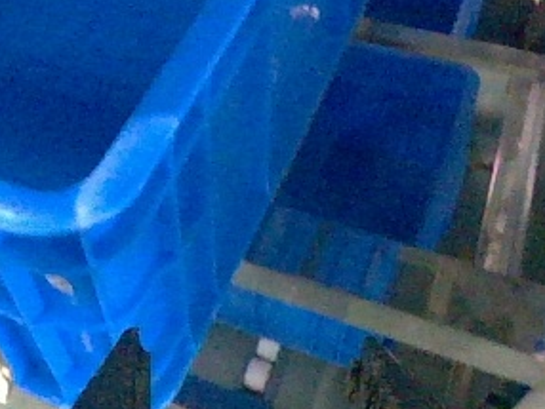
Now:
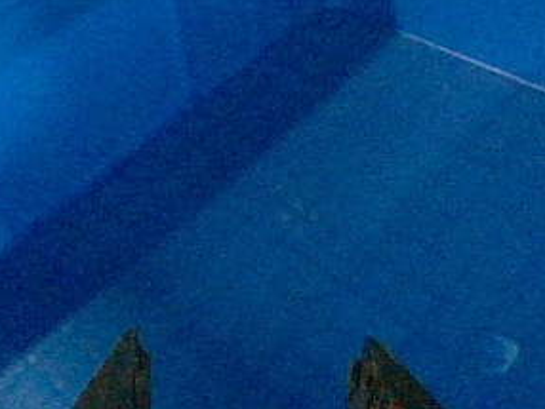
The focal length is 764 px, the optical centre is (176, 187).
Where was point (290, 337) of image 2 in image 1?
[57, 63]
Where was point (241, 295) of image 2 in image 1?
[15, 47]
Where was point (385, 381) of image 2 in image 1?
on the gripper
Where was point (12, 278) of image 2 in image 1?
out of view
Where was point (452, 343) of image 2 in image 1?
[168, 42]
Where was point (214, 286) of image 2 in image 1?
out of view
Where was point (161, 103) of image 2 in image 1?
out of view
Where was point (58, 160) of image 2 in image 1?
out of view
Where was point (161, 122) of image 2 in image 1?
out of view
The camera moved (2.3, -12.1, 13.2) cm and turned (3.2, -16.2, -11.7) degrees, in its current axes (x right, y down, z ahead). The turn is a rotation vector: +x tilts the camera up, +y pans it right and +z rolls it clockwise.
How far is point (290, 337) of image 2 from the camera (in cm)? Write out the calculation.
Same point in image 1: (57, 63)
Lens distortion: small
With the camera's turn undone = (57, 63) rotated by (-3.2, 16.2, 11.7) degrees = (296, 107)
Disparity in y = 107 - 337 = -230 px
Pixels from centre = 107 - 187 = -80 px
Depth = (focal length * move down - pixels from centre * move ahead) / disparity = (764 * (-12.1) - (-80) * 13.2) / (-230) = (-9244.4 - (-1056)) / (-230) = -8188.4 / (-230) = 35.6 cm
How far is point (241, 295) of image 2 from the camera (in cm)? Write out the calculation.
Same point in image 1: (15, 47)
Lens distortion: small
With the camera's turn undone = (15, 47) rotated by (-3.2, 16.2, 11.7) degrees = (259, 85)
Disparity in y = 85 - 295 = -210 px
Pixels from centre = 85 - 187 = -102 px
Depth = (focal length * move down - pixels from centre * move ahead) / disparity = (764 * (-12.1) - (-102) * 13.2) / (-210) = (-9244.4 - (-1346.4)) / (-210) = -7898 / (-210) = 37.6 cm
